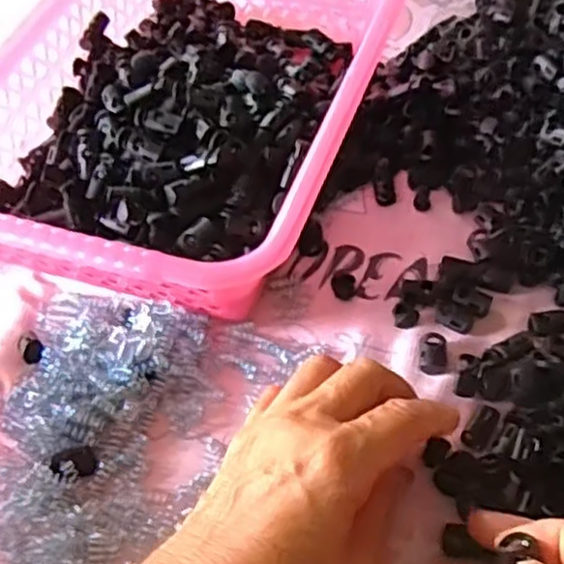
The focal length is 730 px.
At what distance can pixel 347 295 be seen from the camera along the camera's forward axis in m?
0.399

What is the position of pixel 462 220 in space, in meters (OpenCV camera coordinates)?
(0.105, -0.035, 0.426)

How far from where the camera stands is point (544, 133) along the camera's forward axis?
41.5cm

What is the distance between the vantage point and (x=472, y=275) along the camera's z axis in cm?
39.0

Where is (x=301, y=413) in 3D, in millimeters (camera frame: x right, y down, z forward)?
(8, 52, 285)

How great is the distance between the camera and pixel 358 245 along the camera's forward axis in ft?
1.387

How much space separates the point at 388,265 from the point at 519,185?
87 mm

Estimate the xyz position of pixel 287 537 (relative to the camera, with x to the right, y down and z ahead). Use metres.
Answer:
(0.002, 0.091, 0.252)

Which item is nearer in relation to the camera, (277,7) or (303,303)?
(303,303)

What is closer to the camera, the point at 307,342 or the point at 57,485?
the point at 57,485

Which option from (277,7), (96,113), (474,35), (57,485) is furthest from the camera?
(277,7)

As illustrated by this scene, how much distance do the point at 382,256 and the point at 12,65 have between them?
0.245 metres

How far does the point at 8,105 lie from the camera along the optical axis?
1.440 ft

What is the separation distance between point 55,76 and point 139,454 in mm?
255

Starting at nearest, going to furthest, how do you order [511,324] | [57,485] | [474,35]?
[57,485] → [511,324] → [474,35]

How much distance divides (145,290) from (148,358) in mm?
42

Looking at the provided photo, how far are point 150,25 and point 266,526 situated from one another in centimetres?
39.9

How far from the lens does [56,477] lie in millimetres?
333

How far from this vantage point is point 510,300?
38.9cm

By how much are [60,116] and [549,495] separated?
1.127 feet

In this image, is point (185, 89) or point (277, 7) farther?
point (277, 7)

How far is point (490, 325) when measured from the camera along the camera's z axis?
0.379m

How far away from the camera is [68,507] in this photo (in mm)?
324
